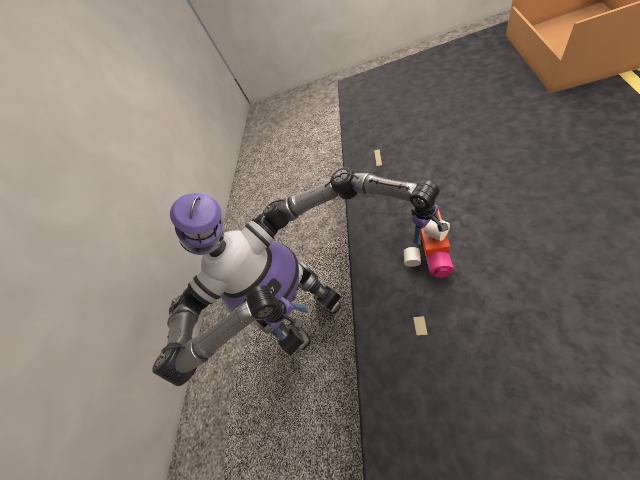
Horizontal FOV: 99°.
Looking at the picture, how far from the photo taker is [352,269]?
51.28 inches

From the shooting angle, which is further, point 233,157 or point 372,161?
point 233,157

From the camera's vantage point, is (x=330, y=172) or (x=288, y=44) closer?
(x=330, y=172)

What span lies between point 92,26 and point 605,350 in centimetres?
327.8

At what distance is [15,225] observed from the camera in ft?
4.455

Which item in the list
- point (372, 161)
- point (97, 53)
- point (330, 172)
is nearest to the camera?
point (372, 161)

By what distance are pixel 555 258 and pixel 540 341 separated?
0.327 meters

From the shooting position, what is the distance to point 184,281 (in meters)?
2.311

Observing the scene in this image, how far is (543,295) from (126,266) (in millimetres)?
2278

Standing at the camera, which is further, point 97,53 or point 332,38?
point 332,38

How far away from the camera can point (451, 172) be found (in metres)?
1.388

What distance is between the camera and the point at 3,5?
4.824 feet

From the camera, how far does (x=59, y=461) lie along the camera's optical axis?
1356mm

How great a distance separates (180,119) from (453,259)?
2679 mm

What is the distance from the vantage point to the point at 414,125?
1.640m

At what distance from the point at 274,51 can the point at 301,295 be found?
10.346 feet

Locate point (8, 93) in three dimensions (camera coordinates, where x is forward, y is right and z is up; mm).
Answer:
(1424, -1608, 756)

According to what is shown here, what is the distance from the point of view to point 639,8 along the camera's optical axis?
1.125m

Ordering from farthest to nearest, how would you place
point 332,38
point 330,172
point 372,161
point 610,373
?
point 332,38
point 330,172
point 372,161
point 610,373

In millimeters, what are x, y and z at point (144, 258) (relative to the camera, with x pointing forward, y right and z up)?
(1996, -1270, -134)

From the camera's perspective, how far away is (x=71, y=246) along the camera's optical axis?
1571 mm

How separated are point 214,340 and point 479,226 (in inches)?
44.45

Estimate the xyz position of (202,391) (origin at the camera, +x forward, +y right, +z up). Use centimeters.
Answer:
(208.5, -88.8, -114.5)
